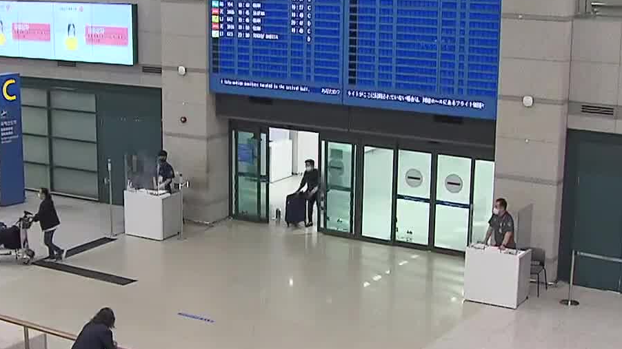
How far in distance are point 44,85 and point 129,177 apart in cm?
352

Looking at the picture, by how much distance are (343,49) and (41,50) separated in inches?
255

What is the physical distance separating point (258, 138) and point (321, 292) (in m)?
4.32

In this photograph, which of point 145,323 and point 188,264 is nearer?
point 145,323

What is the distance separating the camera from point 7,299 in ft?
50.9

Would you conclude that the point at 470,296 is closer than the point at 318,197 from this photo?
Yes

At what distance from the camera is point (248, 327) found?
1467 centimetres

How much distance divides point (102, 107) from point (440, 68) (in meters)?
7.12

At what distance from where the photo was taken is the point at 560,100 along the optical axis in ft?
53.0

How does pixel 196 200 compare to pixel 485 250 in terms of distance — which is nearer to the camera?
pixel 485 250

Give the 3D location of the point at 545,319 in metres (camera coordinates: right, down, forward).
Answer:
(3.11, 1.93, 15.21)

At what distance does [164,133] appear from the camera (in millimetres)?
20000

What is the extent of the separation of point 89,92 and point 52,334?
9.88 metres

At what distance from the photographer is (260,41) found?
734 inches

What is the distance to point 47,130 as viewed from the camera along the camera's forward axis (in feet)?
72.3

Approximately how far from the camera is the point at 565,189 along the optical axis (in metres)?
16.6

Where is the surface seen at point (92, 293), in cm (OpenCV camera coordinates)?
(-311, 170, 1594)

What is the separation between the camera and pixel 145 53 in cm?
2010

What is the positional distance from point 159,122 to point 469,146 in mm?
6021

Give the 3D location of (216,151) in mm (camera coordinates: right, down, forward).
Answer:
(-1660, -397, 19711)

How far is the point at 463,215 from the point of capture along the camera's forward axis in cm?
1792
